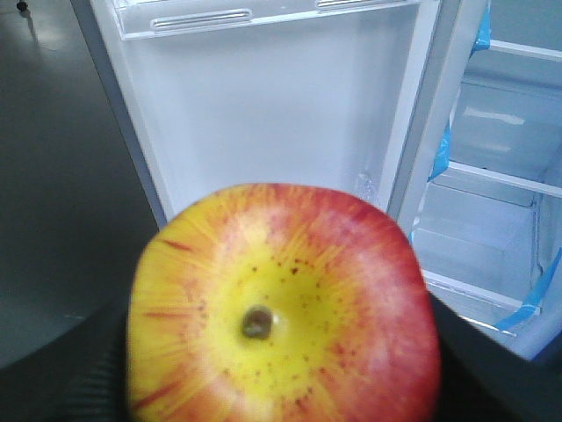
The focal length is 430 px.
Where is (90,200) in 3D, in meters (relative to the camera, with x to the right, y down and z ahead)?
(-0.699, 0.025, 1.628)

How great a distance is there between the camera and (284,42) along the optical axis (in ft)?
1.50

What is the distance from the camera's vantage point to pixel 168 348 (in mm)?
107

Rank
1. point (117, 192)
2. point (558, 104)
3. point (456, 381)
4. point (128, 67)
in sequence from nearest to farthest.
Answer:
point (456, 381) < point (128, 67) < point (558, 104) < point (117, 192)

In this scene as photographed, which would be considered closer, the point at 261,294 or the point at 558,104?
the point at 261,294

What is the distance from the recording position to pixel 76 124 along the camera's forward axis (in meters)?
1.93

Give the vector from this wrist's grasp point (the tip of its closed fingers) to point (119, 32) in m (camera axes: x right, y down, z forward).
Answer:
(-0.134, -0.166, 0.250)

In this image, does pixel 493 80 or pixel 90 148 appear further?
pixel 90 148

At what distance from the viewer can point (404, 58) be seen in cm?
47.3

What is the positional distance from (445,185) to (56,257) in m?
1.24

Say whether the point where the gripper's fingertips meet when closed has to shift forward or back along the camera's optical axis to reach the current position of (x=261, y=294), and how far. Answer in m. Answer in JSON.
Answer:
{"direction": "back", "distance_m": 0.031}

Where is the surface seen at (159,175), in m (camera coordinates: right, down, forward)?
(-0.139, -0.022, 0.509)

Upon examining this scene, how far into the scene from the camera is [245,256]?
3.48 inches

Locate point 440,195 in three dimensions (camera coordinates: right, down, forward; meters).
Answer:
(0.445, 0.004, 1.205)

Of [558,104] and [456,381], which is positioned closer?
[456,381]

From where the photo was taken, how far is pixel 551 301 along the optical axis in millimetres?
859

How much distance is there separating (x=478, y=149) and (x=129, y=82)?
3.233 ft

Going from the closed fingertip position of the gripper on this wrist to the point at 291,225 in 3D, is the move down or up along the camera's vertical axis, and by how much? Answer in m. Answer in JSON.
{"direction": "up", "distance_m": 0.023}

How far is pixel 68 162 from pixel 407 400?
1.92 m

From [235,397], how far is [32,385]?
39mm

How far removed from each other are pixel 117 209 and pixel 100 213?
2.35 inches

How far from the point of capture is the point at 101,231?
1.53 metres

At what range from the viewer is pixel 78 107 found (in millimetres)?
2010

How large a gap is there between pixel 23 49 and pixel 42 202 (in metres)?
1.25

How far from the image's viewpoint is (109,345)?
8.0cm

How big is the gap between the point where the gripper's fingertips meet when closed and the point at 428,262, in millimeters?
1196

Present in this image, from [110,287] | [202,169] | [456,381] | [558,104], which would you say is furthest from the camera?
[110,287]
